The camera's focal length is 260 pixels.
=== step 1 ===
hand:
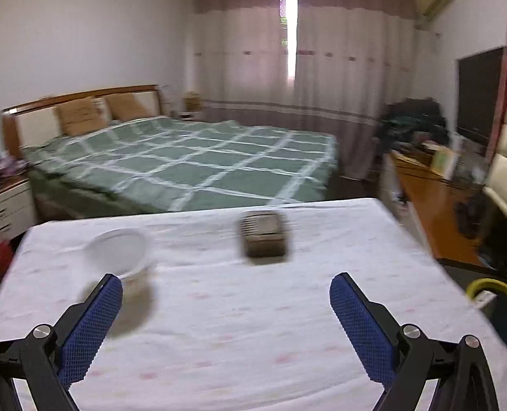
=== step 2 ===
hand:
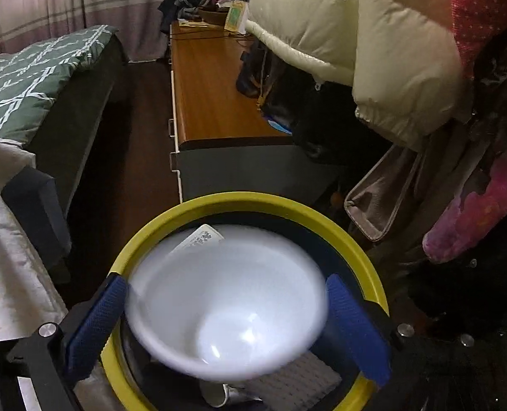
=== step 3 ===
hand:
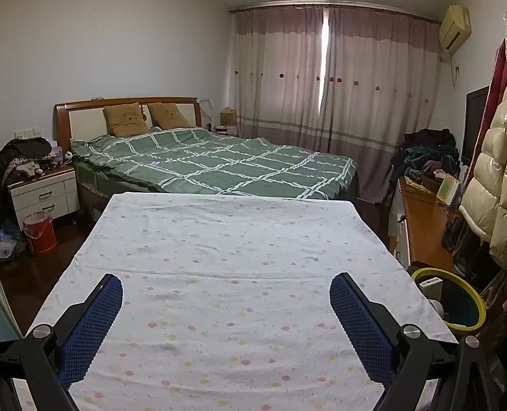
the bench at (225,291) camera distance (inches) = 14.5
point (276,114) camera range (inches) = 135.0
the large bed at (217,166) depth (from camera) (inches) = 67.5
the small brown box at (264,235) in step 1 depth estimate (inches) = 13.5
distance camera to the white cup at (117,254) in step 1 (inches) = 10.6
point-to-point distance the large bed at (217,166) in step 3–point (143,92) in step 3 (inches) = 63.1
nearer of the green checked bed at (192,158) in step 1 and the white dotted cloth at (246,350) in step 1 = white dotted cloth
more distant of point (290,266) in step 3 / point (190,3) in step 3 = point (190,3) in step 3
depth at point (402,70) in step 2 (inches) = 6.4
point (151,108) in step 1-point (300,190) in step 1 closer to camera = point (300,190) in step 1
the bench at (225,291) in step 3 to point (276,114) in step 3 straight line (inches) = 133.3
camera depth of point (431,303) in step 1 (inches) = 10.2
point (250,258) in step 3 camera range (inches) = 18.0
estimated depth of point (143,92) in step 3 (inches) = 98.0
